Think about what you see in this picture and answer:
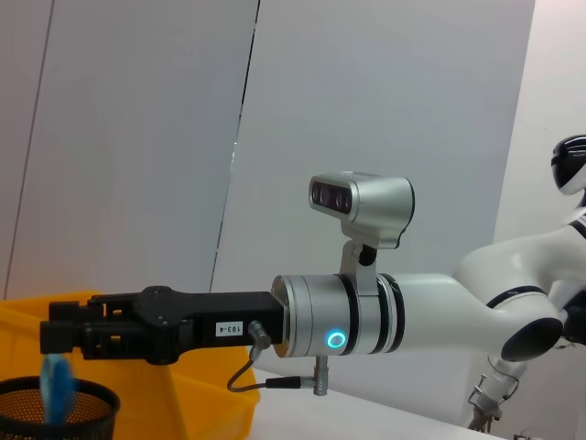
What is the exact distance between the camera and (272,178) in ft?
2.824

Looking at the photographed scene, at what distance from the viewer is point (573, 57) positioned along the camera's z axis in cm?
240.3

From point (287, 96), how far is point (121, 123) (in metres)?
0.318

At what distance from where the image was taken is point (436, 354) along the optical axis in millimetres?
780

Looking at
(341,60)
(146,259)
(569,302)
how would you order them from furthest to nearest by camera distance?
(569,302)
(341,60)
(146,259)

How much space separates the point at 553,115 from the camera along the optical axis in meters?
2.415

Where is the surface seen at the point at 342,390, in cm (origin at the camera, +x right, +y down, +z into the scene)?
(8.1, 24.3, 81.1)

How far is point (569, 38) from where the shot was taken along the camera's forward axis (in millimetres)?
2413

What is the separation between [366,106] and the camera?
0.823 meters

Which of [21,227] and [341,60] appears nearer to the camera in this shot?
[21,227]

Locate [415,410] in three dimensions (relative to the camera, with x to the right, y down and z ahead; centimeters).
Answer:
(17.7, 26.0, 77.9)

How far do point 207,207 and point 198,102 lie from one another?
0.523 ft

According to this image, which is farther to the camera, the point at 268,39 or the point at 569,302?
the point at 569,302

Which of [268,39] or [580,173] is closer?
[268,39]

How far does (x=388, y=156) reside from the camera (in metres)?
0.811

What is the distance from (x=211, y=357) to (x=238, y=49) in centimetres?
49.2

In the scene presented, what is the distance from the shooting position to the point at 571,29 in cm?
241.5

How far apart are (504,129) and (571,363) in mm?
1973

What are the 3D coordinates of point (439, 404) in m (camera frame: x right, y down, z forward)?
(0.210, 0.251, 0.773)

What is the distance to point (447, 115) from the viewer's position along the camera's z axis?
31.13 inches

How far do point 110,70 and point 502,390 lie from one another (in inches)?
71.26

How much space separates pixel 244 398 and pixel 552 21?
8.134 feet

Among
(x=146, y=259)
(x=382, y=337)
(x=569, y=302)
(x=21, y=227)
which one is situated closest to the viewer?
(x=382, y=337)
